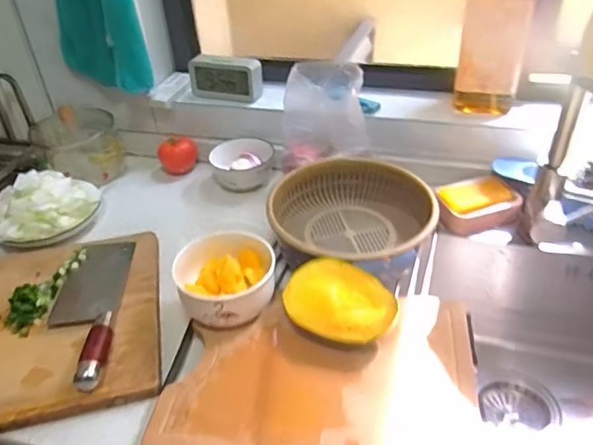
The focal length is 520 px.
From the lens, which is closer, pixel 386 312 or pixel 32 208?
pixel 386 312

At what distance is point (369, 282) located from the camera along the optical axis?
61.6cm

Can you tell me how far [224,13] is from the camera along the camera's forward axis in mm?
2081

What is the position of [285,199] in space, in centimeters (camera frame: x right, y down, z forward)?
(-1.7, -3.6, 80.0)

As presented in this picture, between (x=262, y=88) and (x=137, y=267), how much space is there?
0.418m

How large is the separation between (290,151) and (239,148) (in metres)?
0.110

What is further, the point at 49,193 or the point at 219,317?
the point at 49,193

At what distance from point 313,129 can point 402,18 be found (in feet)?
4.808

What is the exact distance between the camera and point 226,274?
2.180 ft

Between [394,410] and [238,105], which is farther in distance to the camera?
[238,105]

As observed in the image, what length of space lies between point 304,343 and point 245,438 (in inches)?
5.10

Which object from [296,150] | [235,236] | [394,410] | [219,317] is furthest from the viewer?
[296,150]

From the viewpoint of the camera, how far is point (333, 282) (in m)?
0.628

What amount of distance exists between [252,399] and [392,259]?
244mm

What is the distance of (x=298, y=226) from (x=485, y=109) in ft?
1.288

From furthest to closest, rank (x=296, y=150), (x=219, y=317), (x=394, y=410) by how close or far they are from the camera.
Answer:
(x=296, y=150) → (x=219, y=317) → (x=394, y=410)

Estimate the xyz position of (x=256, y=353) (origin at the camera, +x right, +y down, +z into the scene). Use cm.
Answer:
(-4.7, 15.4, 61.5)

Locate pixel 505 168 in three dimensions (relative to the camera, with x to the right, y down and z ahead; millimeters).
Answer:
(337, -87, 843)

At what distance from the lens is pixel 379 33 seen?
2141mm

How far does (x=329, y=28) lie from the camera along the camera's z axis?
220.4 centimetres

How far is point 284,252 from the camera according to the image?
770 millimetres

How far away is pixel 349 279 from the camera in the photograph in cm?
62.4

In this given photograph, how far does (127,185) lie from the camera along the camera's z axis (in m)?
0.980
